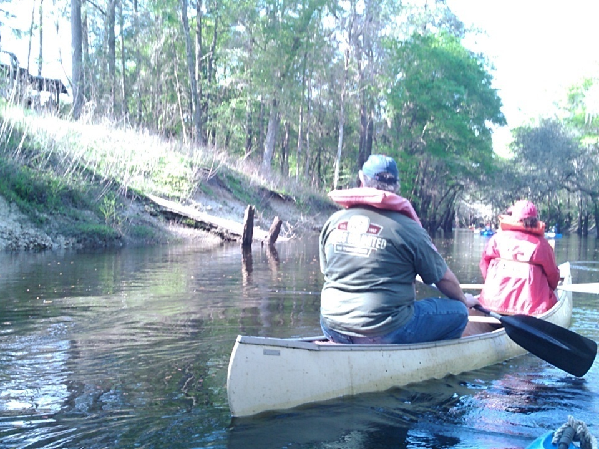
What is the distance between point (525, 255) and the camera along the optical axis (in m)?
6.79

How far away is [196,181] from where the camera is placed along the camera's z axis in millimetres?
24341

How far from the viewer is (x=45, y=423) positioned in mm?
4339

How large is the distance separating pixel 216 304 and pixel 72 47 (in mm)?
20535

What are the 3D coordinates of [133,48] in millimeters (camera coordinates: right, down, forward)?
(-8528, -9045, 35821)

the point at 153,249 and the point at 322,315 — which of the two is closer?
the point at 322,315

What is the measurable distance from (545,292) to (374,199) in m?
3.29

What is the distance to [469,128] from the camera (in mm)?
40853

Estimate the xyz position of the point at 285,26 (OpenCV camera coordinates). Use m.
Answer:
(-0.65, -9.19, 32.20)

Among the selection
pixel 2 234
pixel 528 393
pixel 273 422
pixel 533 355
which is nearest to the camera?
pixel 273 422

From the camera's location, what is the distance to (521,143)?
162ft

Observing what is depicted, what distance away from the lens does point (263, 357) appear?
176 inches

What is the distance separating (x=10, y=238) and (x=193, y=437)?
13.9 meters

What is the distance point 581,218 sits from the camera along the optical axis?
185ft

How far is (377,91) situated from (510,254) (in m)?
31.8

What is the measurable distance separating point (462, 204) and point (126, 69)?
43.7 meters

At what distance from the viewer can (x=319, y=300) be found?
10068 mm

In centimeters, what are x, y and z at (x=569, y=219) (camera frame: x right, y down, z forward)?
(2588, -45, 6620)

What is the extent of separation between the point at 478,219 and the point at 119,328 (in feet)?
232

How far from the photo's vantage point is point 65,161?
19.4m

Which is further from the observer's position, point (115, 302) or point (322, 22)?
point (322, 22)

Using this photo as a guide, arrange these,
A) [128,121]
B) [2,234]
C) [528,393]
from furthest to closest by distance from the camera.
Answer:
[128,121], [2,234], [528,393]

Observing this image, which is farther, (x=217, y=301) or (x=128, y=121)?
(x=128, y=121)
